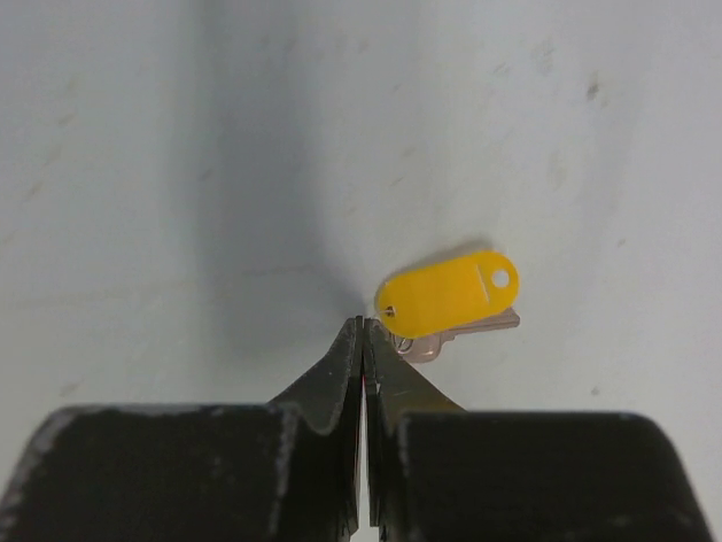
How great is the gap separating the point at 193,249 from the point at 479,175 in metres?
0.10

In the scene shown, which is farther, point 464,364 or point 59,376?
point 464,364

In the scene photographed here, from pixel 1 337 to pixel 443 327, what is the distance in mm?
135

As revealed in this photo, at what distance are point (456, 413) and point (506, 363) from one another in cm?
15.7

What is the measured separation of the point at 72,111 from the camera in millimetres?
118

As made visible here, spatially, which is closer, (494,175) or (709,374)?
(494,175)

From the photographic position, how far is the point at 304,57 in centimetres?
13.0

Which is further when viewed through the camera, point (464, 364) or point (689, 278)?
point (689, 278)

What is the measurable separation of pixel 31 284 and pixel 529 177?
0.531 feet

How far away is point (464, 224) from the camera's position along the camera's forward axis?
15.8cm

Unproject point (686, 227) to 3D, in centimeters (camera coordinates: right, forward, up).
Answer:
(13.9, 18.7, 1.8)

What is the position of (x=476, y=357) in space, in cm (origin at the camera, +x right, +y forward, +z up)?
(4.5, 17.5, -3.4)

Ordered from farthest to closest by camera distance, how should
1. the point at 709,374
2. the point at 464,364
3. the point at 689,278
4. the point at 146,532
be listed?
the point at 709,374 → the point at 689,278 → the point at 464,364 → the point at 146,532

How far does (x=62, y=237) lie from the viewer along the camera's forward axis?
4.94 inches

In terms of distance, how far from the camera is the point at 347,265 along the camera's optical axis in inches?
5.92

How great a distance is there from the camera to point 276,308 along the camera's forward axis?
5.84 inches

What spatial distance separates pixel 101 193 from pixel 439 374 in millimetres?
128

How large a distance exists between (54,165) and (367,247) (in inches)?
3.62

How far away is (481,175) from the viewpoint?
0.509 ft

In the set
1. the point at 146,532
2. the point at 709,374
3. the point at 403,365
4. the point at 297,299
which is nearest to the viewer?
the point at 146,532

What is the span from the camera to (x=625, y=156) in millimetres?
169

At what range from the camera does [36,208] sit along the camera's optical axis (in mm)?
122

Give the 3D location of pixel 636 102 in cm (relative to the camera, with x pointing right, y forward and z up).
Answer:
(10.2, 16.4, 6.2)
